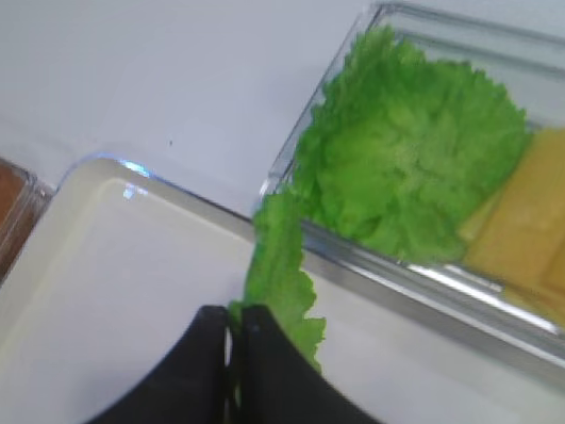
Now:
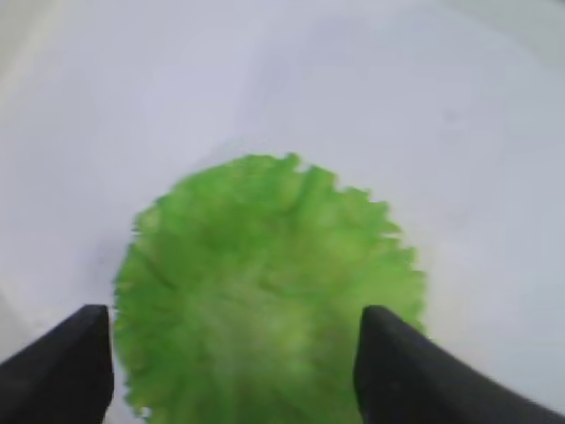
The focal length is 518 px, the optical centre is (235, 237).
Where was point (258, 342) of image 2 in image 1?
out of view
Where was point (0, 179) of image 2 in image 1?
[12, 415]
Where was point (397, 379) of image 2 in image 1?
on the gripper
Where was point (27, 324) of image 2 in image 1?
out of view
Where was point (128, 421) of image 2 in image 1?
out of view
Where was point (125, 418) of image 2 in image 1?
out of view
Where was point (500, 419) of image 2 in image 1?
on the gripper
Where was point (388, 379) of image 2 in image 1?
on the gripper
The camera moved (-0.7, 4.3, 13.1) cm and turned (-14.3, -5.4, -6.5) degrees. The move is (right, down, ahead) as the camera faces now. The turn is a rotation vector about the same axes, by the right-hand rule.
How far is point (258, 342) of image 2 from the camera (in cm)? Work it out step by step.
In image 1: out of view, so can't triangulate
Depth ≈ 18.3 cm
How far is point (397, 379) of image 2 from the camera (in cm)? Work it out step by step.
In image 1: it moves with the camera, so can't triangulate
Depth ≈ 9.6 cm
